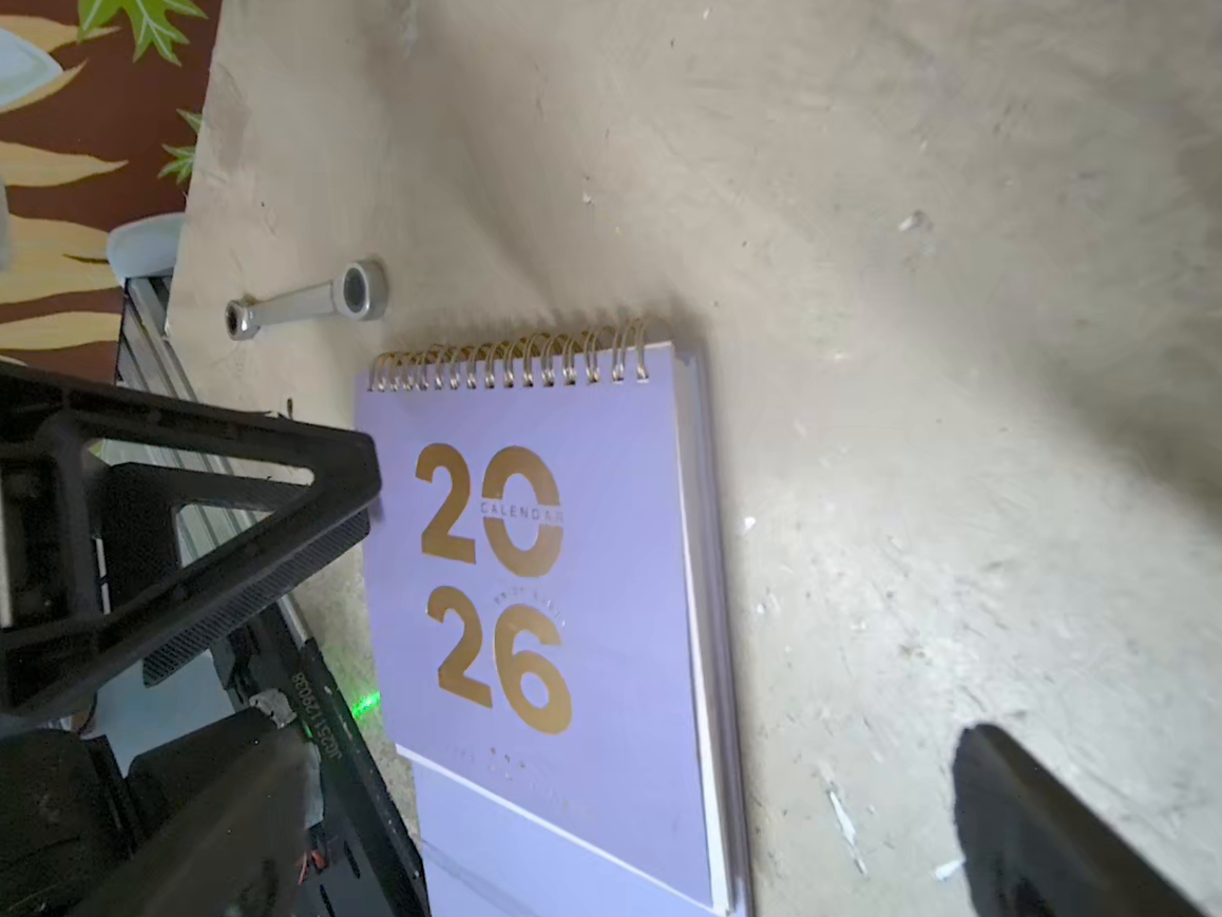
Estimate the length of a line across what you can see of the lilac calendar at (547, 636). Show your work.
Actual size ~ 14.0 cm
Opposite edges: (524, 340), (563, 836)
Size in the image = sqrt((563 - 524)**2 + (836 - 340)**2) = 498 px
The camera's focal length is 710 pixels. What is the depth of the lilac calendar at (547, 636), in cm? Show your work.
Distance = focal length * actual size / size in the image = 710 * 14.0 / 498 = 20.0 cm
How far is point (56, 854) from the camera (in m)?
0.249
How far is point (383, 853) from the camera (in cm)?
30.1
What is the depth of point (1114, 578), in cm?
13.0
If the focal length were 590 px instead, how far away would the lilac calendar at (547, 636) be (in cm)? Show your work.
Distance = focal length * actual size / size in the image = 590 * 14.0 / 498 = 16.6 cm
